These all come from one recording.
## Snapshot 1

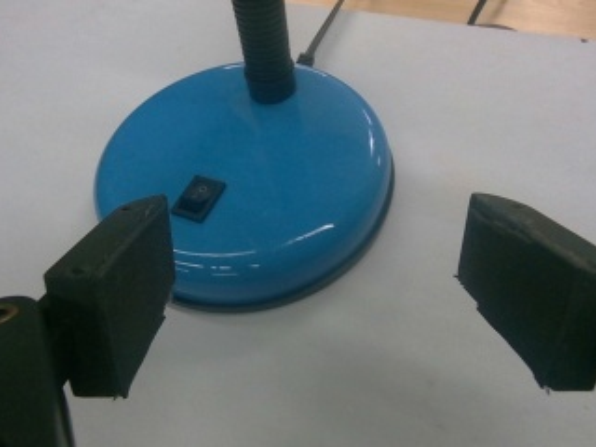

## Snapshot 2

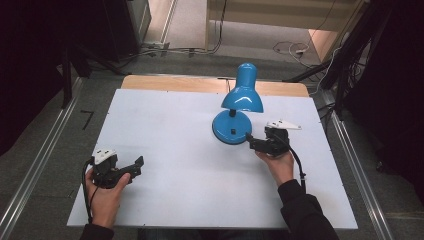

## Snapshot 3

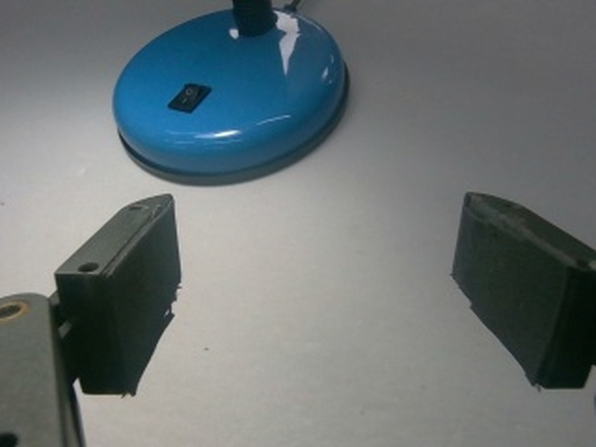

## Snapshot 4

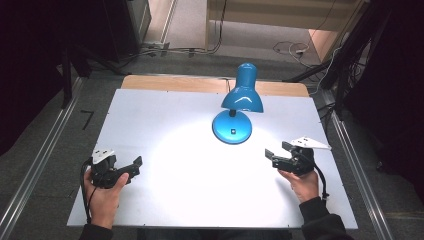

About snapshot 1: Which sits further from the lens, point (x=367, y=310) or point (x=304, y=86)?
point (x=304, y=86)

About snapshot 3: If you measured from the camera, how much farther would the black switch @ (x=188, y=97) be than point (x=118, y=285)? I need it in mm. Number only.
147

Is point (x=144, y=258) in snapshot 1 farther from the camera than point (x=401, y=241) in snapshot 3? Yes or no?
no

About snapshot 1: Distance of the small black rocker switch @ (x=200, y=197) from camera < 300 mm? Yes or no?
yes

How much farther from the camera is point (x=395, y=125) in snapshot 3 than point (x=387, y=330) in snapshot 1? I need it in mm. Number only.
67

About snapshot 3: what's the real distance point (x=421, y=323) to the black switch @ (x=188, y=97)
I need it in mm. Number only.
162

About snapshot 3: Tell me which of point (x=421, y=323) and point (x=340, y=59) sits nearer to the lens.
point (x=421, y=323)

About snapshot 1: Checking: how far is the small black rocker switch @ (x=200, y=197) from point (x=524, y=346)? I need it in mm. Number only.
124

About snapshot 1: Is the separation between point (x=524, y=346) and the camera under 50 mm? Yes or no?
no

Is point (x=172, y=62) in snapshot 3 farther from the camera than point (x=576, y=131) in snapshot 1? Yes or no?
yes

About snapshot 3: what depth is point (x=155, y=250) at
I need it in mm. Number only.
85

